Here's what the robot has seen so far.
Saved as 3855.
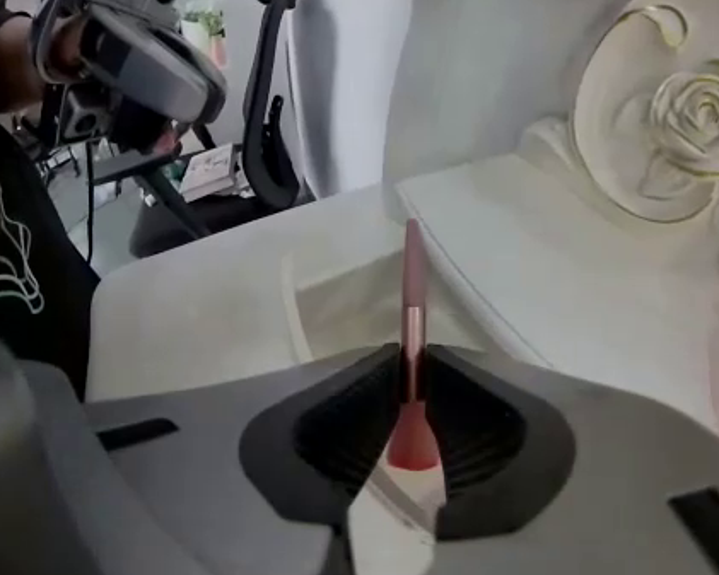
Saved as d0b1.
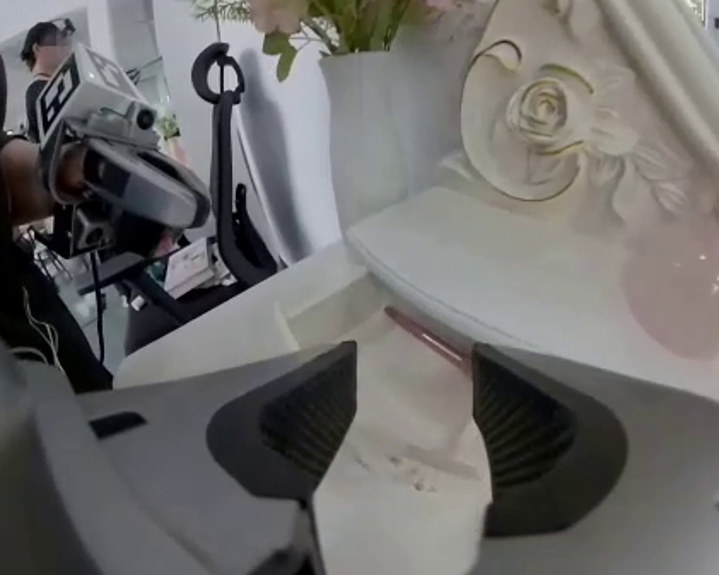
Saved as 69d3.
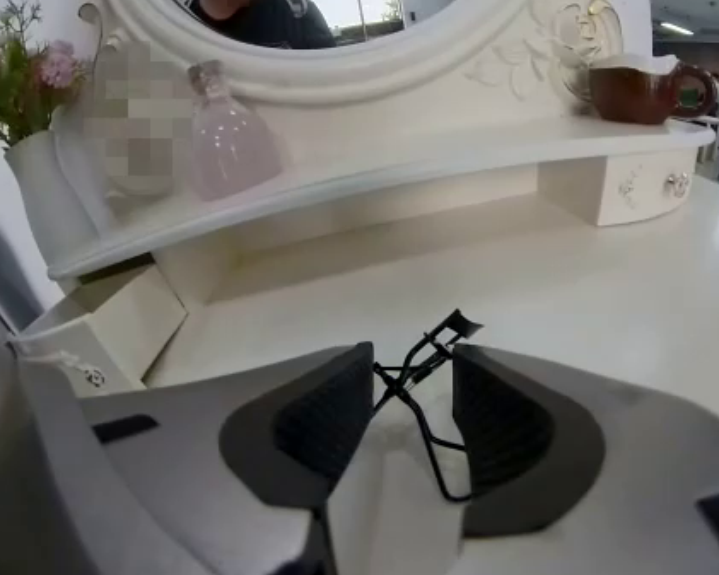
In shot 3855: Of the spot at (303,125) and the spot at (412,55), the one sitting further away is the spot at (303,125).
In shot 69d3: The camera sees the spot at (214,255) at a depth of 0.273 m.
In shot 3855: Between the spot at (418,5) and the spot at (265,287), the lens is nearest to the spot at (418,5).
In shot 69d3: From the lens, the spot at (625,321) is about 0.112 m away.
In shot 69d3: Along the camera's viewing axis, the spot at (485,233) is 0.222 m out.
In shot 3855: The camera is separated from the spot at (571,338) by 0.093 m.
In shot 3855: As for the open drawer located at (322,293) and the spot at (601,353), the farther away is the open drawer located at (322,293).
